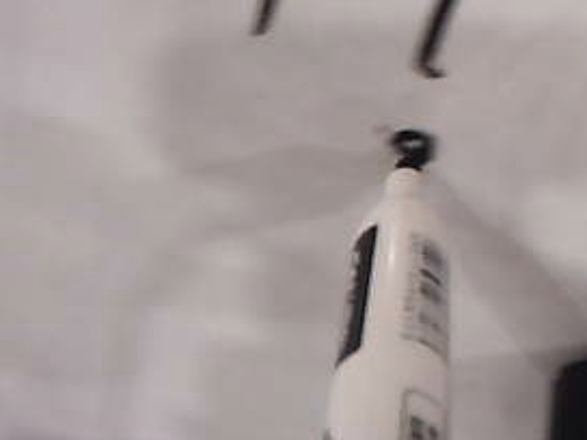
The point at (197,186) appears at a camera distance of 18.8 cm.
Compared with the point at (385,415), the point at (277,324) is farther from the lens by 8.9 cm.
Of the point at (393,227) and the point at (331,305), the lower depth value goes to the point at (393,227).
